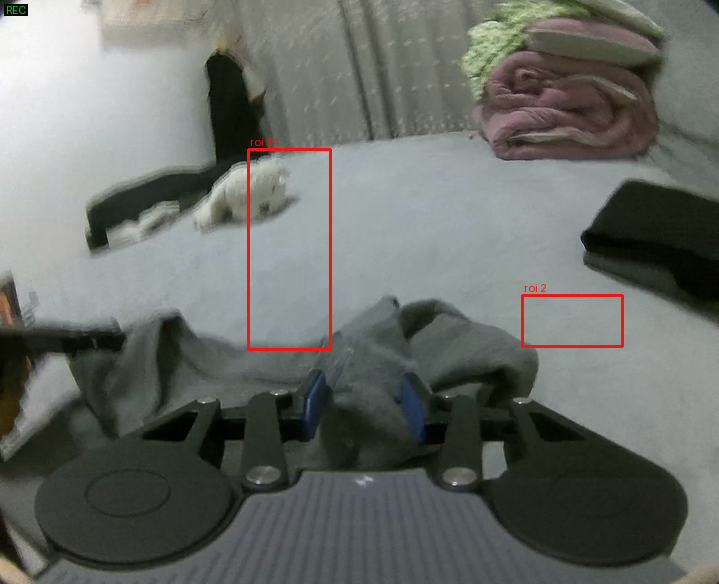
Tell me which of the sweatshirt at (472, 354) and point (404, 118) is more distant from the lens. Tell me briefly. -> Point (404, 118) is deeper.
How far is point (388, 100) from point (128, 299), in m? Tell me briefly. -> Roughly 2.196 meters in a straight line.
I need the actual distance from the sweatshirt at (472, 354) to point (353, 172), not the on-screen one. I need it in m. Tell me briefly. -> The distance is about 0.816 meters.
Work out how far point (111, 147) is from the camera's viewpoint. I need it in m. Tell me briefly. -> It's about 1.471 meters away.
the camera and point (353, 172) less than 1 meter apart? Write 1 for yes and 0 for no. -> 1
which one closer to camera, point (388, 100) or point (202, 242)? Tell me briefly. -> Point (202, 242) is closest.
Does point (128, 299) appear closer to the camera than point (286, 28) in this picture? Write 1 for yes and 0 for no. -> 1
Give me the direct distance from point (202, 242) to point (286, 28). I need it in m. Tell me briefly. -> ~2.286 meters
